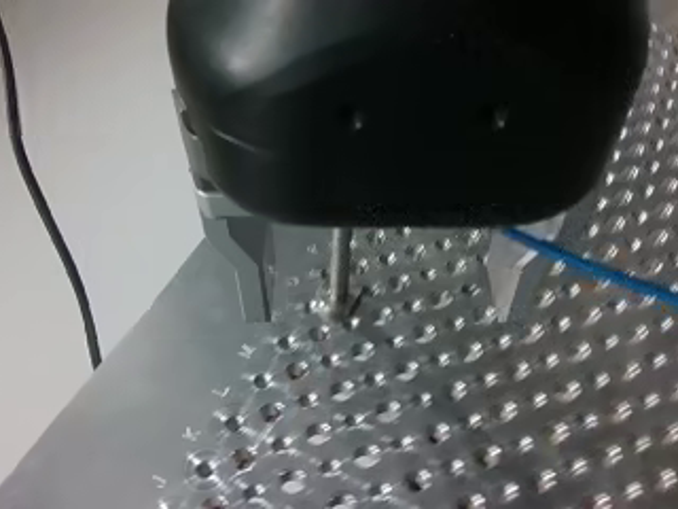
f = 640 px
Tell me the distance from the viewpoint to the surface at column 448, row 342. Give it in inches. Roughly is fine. 11 in
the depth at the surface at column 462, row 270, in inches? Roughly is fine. 12 in
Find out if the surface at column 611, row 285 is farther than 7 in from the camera yep
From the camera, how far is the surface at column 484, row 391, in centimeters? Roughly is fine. 26 cm
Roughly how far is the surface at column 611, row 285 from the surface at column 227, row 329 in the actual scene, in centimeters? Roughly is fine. 17 cm
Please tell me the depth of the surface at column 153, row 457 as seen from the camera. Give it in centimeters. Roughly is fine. 24 cm
